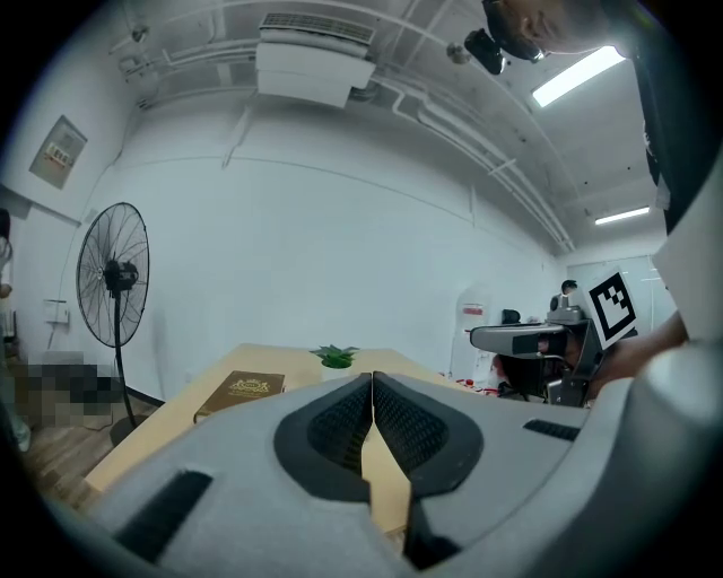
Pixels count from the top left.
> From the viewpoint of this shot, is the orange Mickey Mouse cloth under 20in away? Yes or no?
not in view
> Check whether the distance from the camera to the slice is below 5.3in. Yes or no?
not visible
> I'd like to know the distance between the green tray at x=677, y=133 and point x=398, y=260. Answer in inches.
green tray not visible
